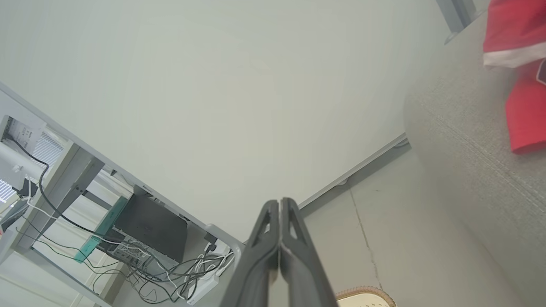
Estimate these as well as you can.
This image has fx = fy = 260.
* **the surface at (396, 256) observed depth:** 583 millimeters
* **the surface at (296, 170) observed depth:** 826 millimeters
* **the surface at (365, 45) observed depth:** 644 millimeters
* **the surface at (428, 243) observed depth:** 550 millimeters
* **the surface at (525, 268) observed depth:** 225 millimeters
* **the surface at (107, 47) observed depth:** 639 millimeters
